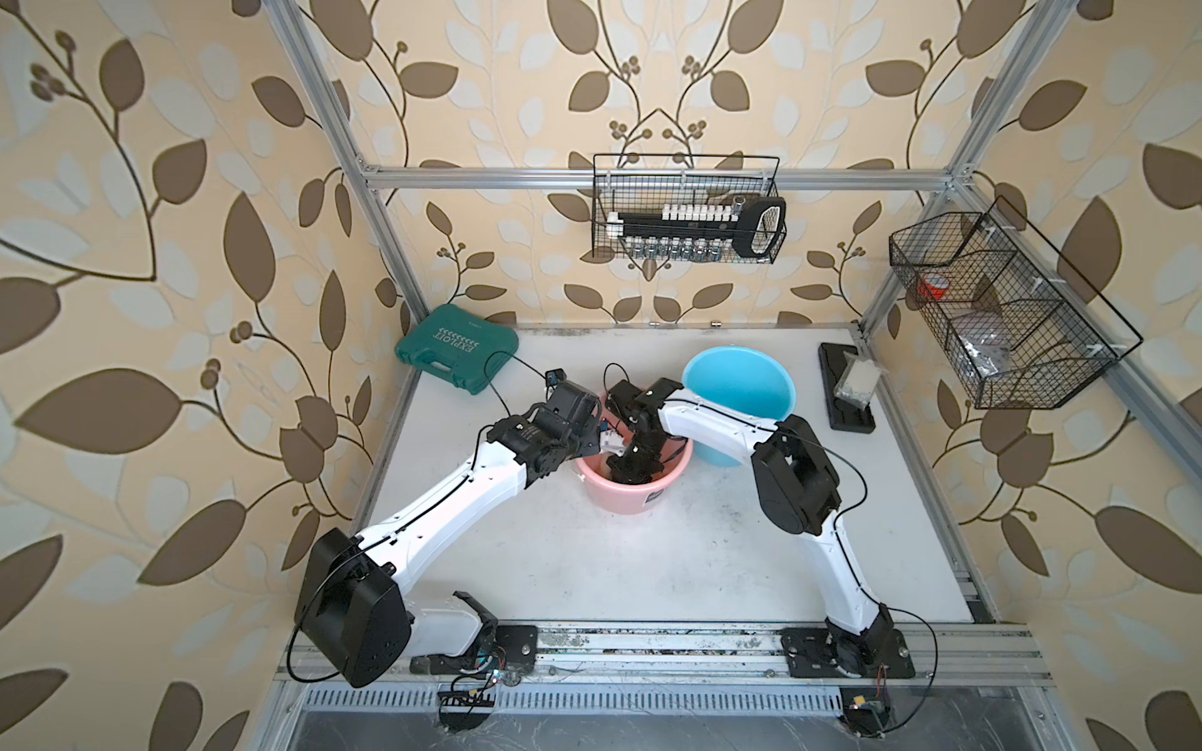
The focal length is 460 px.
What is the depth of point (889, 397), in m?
1.133
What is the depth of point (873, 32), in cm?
75.8
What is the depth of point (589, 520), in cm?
89.0
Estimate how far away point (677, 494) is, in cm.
93.3
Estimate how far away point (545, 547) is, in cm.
86.9
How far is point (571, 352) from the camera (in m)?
1.208
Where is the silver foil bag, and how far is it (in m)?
(990, 353), 0.734 m
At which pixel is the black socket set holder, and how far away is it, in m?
(755, 226), 0.853 m
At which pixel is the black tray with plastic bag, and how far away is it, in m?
(851, 380), 1.040 m
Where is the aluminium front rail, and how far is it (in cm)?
(571, 656), 75.6 cm
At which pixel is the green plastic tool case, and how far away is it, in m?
(463, 343), 1.123 m
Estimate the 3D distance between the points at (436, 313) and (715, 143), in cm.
79.3
